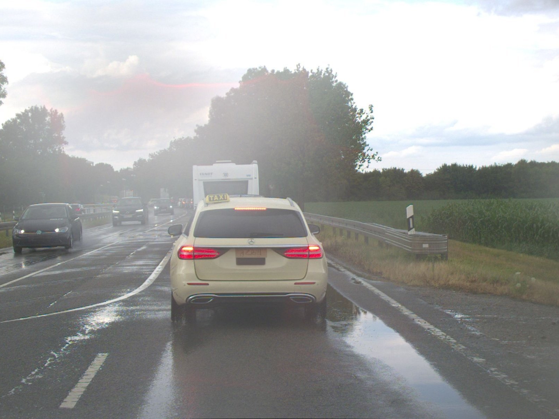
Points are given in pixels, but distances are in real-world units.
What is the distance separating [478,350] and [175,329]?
364 cm

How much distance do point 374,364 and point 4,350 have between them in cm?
374

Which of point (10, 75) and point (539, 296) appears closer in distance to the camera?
point (539, 296)

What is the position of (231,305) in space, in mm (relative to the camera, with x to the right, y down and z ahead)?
(-525, 1046, 13090)

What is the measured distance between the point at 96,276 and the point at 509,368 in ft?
44.5

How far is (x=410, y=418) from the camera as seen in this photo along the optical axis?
26.8ft

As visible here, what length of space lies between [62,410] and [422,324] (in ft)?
20.2

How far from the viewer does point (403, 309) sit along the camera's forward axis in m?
15.6

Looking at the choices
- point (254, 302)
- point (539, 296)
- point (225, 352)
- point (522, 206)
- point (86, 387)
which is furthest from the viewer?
point (522, 206)

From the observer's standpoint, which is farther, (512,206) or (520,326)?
(512,206)

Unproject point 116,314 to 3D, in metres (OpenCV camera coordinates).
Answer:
(-2.10, 1.34, 15.44)

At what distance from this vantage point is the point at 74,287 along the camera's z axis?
19.9 metres

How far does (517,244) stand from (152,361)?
3387 cm

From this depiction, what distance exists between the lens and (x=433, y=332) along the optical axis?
12997 millimetres

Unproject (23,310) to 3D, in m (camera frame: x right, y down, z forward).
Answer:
(-3.46, 1.36, 16.15)

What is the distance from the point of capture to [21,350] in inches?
467

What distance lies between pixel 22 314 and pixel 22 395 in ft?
22.2

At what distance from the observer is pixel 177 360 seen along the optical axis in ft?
35.8

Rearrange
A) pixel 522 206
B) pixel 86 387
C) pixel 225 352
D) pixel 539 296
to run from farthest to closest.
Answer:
pixel 522 206 → pixel 539 296 → pixel 225 352 → pixel 86 387

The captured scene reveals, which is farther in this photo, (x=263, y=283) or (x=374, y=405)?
(x=263, y=283)

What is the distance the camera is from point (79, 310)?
1607 centimetres

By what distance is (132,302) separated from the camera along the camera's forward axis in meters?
17.0

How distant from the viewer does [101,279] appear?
2165 cm
